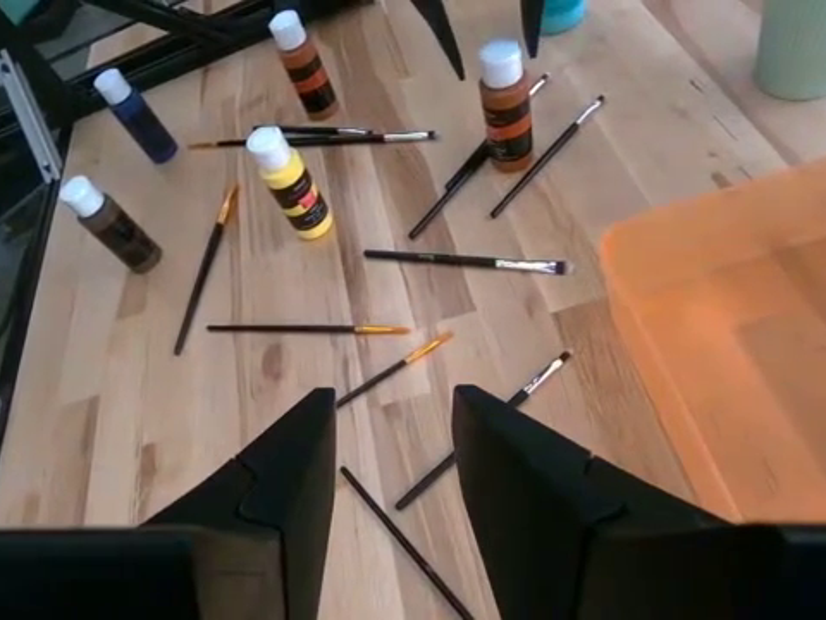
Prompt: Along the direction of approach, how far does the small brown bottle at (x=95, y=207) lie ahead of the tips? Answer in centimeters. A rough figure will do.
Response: 35 centimeters.

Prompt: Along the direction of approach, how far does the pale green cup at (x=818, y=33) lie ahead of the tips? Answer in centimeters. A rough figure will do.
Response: 29 centimeters.

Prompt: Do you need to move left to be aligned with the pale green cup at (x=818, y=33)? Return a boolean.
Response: False

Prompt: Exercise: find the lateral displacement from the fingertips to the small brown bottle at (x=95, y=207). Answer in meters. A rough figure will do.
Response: Left: 0.22 meters.

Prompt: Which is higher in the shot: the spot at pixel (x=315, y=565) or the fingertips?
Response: The fingertips.

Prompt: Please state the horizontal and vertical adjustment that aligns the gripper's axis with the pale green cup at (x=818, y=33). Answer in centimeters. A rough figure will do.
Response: Right: 28 centimeters, up: 9 centimeters.

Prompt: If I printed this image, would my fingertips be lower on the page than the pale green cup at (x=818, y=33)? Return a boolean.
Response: True.

